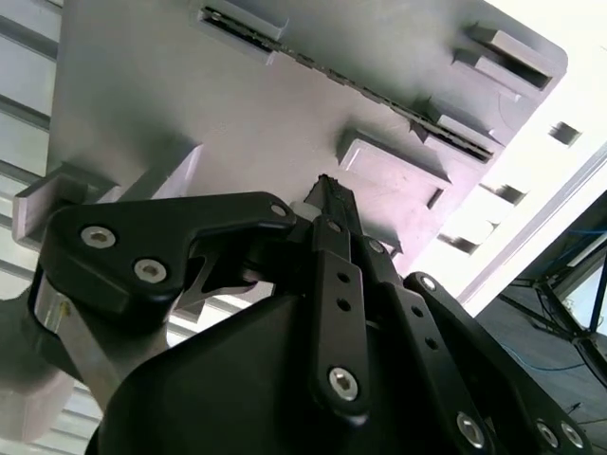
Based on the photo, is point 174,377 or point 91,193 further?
point 91,193

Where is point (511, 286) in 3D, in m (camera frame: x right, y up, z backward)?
(0.662, -0.197, -1.179)

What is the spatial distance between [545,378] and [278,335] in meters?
1.874

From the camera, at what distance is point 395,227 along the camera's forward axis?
215 mm

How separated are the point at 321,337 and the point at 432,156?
146mm

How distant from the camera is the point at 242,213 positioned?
0.107 m

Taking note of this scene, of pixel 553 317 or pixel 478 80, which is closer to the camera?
pixel 478 80

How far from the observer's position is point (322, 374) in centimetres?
6.5

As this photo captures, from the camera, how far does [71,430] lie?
1.181 ft

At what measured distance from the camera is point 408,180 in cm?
19.1

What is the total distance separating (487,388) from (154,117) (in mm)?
182

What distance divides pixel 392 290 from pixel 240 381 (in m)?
0.052

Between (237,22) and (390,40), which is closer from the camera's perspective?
(237,22)

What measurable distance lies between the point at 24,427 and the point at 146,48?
155 mm

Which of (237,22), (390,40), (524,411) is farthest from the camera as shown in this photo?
(390,40)

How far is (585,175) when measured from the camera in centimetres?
20.1

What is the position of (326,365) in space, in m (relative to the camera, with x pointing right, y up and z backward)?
(0.004, -0.025, -0.067)

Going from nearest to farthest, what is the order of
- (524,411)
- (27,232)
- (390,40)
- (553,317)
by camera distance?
1. (524,411)
2. (390,40)
3. (27,232)
4. (553,317)

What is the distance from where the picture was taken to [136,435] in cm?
5.1

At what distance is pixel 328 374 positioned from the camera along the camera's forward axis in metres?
0.066

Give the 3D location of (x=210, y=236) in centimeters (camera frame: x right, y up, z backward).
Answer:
(-2.3, -0.3, -9.5)

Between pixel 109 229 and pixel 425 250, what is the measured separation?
0.191 m

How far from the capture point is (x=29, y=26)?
17.7 centimetres
